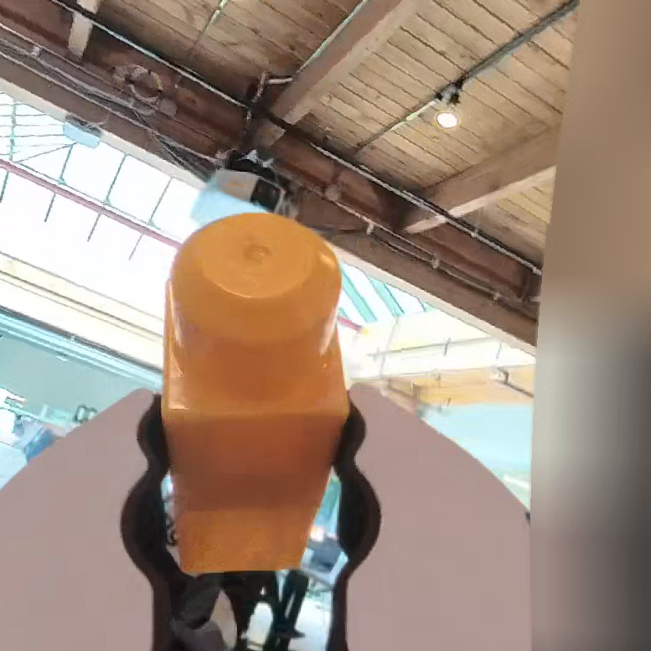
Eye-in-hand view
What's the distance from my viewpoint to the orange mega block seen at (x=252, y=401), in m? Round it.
Its depth is about 0.1 m.
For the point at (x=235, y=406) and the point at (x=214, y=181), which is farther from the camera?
It would be the point at (x=214, y=181).
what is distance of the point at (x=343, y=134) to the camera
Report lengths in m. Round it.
Estimated at 4.7 m.
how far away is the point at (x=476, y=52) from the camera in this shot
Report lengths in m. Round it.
Somewhere near 3.7 m.
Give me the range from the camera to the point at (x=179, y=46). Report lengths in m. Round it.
Around 4.3 m.
